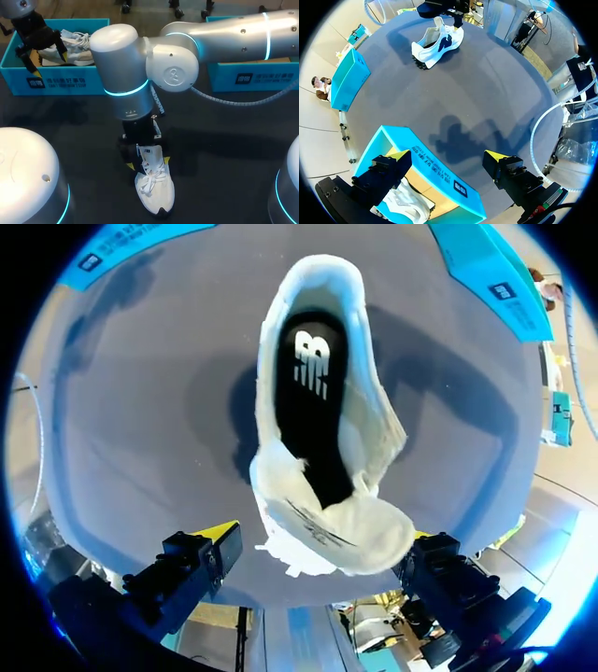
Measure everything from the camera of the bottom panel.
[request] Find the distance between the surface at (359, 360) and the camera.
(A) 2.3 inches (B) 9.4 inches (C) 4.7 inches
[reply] C
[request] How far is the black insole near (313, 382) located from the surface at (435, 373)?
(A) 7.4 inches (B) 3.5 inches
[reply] A
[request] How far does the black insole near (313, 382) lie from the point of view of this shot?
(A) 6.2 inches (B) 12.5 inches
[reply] A
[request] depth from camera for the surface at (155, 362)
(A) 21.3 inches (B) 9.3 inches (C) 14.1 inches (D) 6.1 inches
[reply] D
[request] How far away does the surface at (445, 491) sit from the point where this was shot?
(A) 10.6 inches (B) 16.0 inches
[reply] A
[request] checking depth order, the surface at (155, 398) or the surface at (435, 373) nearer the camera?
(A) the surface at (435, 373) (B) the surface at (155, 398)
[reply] B
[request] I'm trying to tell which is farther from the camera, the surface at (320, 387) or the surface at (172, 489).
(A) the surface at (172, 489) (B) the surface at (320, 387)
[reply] A
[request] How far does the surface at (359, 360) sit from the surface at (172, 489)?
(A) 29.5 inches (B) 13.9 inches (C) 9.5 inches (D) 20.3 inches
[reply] C
